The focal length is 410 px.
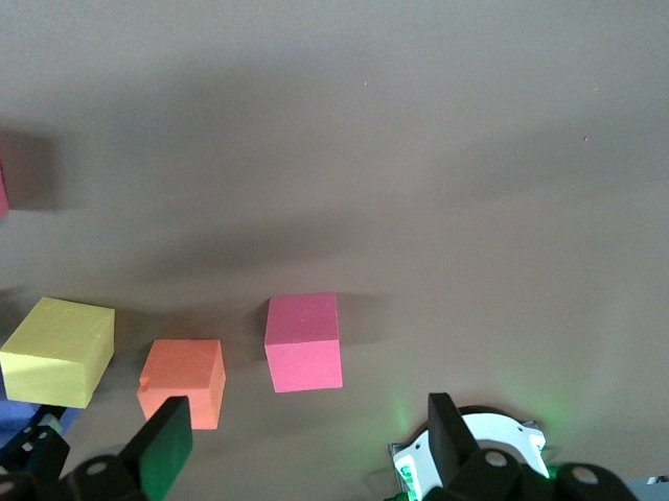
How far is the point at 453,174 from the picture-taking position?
0.31 m

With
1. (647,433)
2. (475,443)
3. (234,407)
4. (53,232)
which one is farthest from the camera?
(647,433)

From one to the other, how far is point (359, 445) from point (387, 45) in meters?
0.45

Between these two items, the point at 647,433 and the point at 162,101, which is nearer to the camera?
the point at 162,101

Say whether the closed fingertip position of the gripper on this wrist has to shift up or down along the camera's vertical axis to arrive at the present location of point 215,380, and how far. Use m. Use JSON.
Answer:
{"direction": "down", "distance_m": 0.061}

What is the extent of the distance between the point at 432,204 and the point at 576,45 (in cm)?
14.1

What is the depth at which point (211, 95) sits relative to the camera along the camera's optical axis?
26.9 centimetres

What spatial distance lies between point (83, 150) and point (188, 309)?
158 millimetres

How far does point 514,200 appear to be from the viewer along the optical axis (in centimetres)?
32.6

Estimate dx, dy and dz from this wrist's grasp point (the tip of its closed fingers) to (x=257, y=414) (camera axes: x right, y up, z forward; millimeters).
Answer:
(-80, -128, 299)

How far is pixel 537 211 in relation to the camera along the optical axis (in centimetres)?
33.3

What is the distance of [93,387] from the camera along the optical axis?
35.1 cm

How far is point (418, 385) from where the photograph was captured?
451mm

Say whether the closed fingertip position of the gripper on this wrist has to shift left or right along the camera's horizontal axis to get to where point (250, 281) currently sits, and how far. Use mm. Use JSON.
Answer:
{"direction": "left", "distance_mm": 65}

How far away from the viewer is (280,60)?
0.851 feet

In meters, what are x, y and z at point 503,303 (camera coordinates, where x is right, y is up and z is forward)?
(0.160, -0.049, 0.388)

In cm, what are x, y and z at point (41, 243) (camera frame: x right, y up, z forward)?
(-23.9, 0.7, 32.4)

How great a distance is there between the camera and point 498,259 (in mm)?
358

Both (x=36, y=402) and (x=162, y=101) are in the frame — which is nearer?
(x=162, y=101)

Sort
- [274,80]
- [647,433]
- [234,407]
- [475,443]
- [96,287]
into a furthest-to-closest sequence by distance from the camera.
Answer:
1. [647,433]
2. [234,407]
3. [96,287]
4. [274,80]
5. [475,443]

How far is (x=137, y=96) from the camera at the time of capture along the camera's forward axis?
26.7cm

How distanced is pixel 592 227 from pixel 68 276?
1.479ft

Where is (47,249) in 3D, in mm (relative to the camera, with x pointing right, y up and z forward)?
(-237, 2, 328)

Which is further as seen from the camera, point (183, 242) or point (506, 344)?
point (506, 344)

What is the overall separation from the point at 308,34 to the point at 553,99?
0.17 m

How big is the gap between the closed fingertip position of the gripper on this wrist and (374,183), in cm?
19.0

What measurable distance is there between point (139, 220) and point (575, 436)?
58.1 centimetres
